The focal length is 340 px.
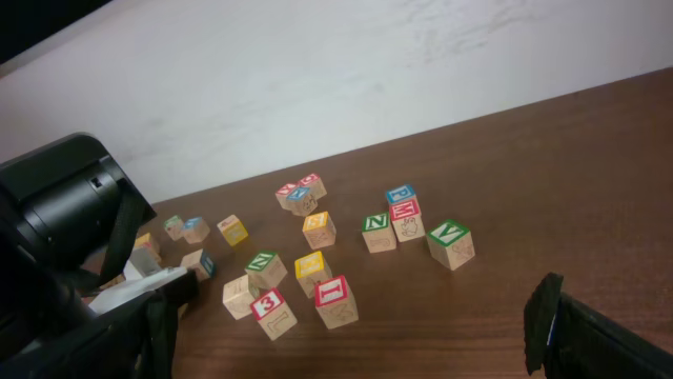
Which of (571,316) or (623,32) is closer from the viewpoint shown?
(571,316)

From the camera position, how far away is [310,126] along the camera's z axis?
0.638 meters

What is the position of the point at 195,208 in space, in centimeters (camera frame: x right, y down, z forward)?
(-28.1, 4.2, 69.2)

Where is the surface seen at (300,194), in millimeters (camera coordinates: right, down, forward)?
(-48, 8, 495)

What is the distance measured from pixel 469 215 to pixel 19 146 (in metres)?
1.001

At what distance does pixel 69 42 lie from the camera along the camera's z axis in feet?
2.122

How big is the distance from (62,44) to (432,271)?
78.5 centimetres

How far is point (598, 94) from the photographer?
49.2cm

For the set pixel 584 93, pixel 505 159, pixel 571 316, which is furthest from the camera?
pixel 584 93

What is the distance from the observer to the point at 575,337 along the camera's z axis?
0.242 feet

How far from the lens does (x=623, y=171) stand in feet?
1.134

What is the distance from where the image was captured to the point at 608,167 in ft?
1.174

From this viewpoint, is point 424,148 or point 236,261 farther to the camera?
point 424,148

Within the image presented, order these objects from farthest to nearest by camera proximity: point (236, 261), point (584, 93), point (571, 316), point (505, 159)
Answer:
point (584, 93) > point (236, 261) > point (505, 159) > point (571, 316)

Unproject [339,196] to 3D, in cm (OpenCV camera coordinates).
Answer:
(0.8, 1.2, 51.6)

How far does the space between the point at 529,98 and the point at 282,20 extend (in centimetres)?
41.5

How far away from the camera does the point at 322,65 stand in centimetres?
57.4

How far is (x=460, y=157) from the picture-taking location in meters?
0.485

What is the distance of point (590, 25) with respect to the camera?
476 millimetres

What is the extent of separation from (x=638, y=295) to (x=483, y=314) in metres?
0.104

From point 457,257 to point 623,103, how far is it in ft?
1.157

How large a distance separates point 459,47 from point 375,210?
0.949 ft

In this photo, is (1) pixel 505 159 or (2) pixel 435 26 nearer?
(1) pixel 505 159
